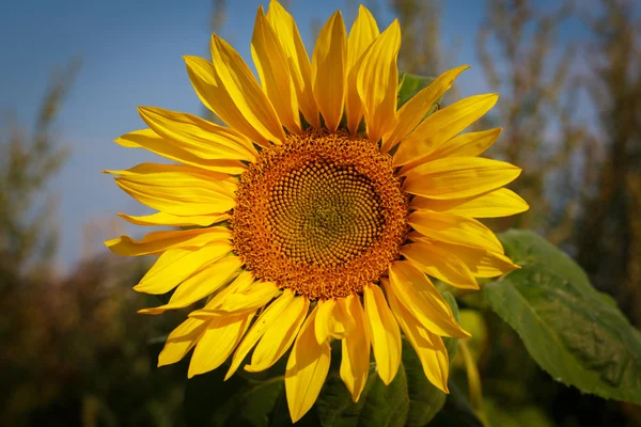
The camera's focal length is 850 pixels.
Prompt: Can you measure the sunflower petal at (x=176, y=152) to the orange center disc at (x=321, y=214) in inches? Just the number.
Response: 3.4

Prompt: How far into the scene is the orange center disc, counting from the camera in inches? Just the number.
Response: 18.1

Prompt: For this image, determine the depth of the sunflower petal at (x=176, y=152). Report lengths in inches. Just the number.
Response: 16.6

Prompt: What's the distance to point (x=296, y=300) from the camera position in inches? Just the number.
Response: 16.8

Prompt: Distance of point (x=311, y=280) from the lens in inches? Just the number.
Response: 17.2

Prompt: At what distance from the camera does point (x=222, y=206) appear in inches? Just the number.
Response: 17.3

